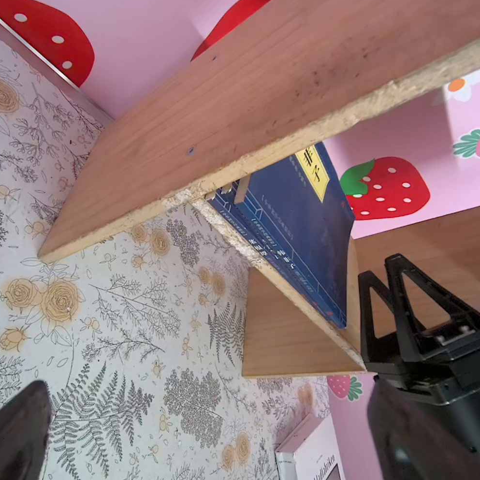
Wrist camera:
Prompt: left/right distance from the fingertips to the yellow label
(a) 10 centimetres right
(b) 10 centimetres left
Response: a

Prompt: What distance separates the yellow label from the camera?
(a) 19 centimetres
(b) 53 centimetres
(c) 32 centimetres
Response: c

